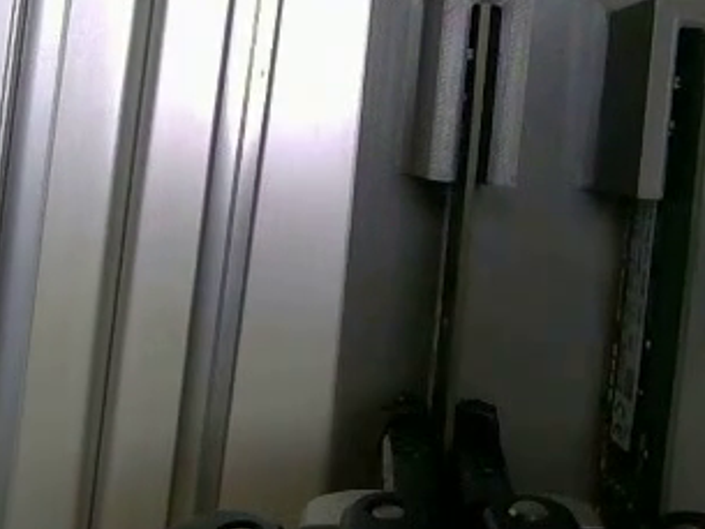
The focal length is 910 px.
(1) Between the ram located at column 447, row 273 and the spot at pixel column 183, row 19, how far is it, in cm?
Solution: 7 cm or so.
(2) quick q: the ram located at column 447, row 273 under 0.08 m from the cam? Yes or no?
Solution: no
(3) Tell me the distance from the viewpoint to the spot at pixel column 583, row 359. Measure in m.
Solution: It's 0.18 m away.
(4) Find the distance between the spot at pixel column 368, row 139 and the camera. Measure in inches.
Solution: 7 in or so.
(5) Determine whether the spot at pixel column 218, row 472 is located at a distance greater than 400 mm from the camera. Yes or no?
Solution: no
